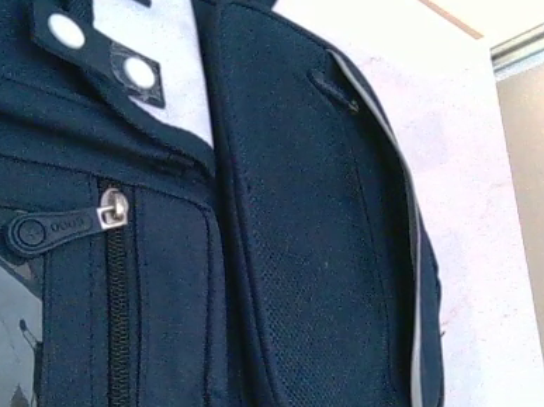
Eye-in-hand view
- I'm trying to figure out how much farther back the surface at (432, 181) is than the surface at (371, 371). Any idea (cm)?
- 35 centimetres
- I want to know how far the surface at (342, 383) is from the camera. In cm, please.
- 24 centimetres
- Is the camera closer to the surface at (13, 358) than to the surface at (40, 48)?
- yes
